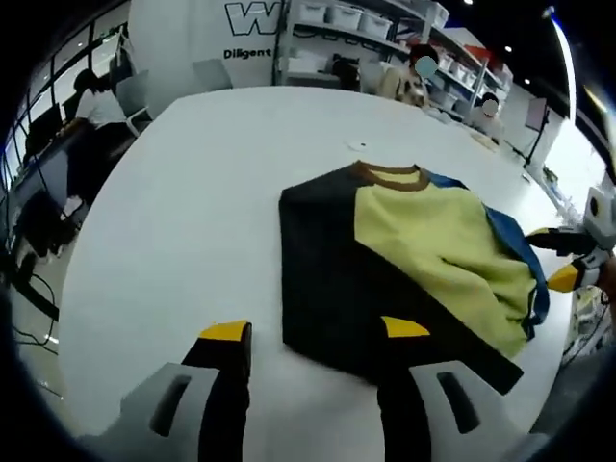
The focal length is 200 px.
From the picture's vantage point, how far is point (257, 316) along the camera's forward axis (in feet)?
0.454

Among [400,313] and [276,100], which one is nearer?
[400,313]

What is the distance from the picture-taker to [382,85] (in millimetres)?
1190

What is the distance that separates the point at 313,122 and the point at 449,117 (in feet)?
2.793

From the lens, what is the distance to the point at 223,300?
0.463ft

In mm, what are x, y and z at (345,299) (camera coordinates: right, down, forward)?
(23, 49, 140)

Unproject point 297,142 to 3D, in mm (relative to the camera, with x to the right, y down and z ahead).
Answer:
(-25, -147, 318)

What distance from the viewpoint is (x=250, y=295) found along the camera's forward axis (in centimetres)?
14.8

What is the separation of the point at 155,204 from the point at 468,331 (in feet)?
1.142

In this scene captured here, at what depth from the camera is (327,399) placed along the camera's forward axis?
0.103m

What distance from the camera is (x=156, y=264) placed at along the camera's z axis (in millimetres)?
148

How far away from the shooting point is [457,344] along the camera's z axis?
0.366ft

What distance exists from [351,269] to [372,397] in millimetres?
102

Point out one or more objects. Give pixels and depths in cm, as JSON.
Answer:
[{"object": "smooth white table", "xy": [192, 221], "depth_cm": 18.6}, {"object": "ribbed brown collar", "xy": [390, 175], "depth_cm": 28.0}]

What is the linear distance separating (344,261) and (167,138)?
0.415 m

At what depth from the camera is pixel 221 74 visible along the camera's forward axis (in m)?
1.228

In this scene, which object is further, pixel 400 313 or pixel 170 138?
pixel 170 138
